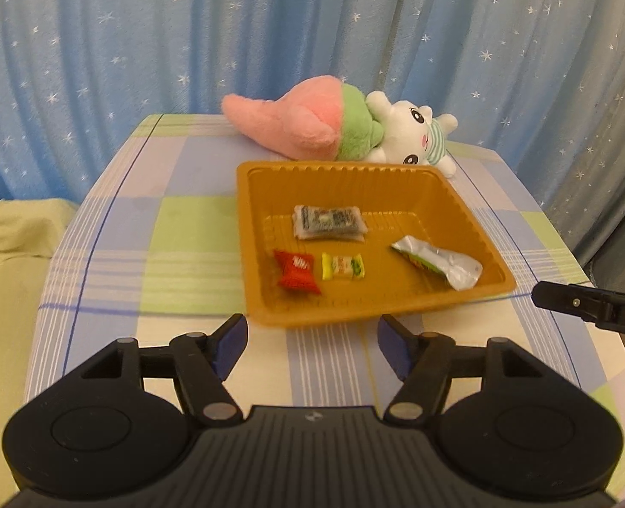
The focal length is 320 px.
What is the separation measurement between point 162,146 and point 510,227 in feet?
1.985

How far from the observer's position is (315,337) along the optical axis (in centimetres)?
30.1

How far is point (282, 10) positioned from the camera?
0.507 meters

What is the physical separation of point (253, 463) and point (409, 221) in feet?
1.370

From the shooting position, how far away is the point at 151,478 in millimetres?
39

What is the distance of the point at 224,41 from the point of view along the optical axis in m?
0.500

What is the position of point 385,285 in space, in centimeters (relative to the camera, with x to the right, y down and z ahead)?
(8.1, 3.6, 34.8)

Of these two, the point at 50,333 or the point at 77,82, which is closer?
the point at 50,333

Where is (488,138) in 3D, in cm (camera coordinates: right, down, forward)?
(45.1, -29.3, 68.7)

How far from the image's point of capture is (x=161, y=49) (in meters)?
0.482

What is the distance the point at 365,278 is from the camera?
1.151 ft

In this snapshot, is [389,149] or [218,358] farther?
[389,149]

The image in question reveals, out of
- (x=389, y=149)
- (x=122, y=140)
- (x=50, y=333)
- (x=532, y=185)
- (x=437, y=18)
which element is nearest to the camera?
(x=50, y=333)

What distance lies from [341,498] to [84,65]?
79.1 centimetres

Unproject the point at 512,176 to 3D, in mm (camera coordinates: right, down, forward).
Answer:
(443, -168, 588)

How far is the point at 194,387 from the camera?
69 millimetres

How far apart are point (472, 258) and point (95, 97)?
79.3cm

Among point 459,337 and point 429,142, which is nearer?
point 459,337

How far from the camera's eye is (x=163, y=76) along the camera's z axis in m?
0.527

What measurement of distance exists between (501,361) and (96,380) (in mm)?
108

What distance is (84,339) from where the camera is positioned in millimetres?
251

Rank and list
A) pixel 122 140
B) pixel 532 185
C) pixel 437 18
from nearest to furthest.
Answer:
pixel 437 18 < pixel 122 140 < pixel 532 185

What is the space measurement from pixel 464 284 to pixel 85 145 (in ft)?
2.753
